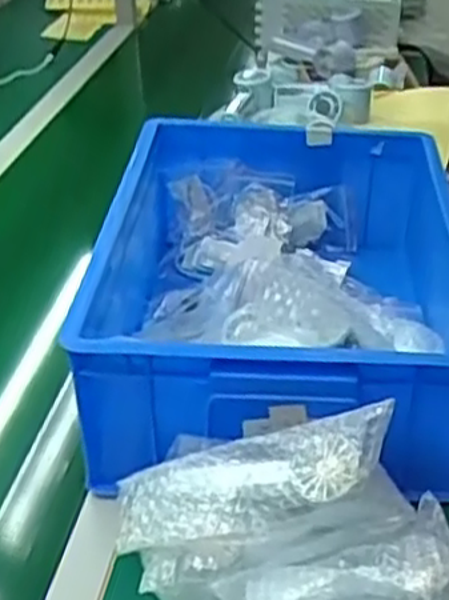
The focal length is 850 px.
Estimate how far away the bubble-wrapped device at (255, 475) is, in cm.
63.1
